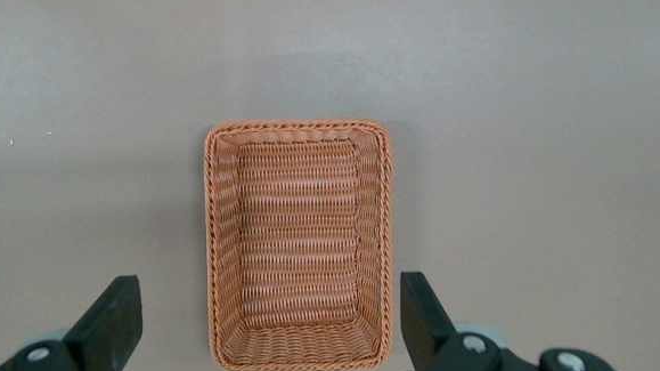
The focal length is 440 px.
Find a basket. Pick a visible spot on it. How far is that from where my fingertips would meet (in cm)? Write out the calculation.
Where the fingertips would meet: at (271, 281), depth ≈ 16.4 cm
Basket: at (299, 192), depth ≈ 63.7 cm
Forward = object depth - fingertip depth = 63.7 - 16.4 = 47.3 cm
Right of the fingertips ≈ 0.9 cm
Down from the fingertips ≈ 4.4 cm
Total distance = sqrt(forward^2 + right^2 + down^2) = sqrt(47.3^2 + 0.9^2 + 4.4^2) = 47.5 cm
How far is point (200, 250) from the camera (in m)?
0.64
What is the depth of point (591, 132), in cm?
63.3
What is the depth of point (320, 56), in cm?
62.9
